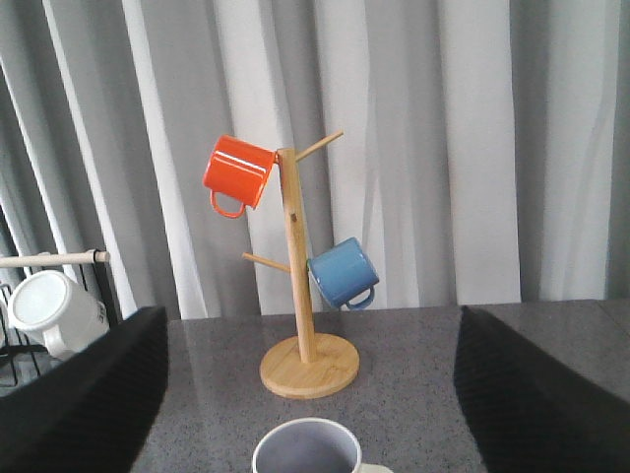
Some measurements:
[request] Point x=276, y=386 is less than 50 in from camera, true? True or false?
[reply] True
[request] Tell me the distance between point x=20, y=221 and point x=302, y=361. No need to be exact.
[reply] Approximately 20 in
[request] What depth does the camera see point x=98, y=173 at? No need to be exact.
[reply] Approximately 29 in
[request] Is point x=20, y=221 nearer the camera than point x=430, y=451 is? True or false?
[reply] False
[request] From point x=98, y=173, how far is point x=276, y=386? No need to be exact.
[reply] Approximately 17 in
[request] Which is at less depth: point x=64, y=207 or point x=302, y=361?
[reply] Point x=302, y=361
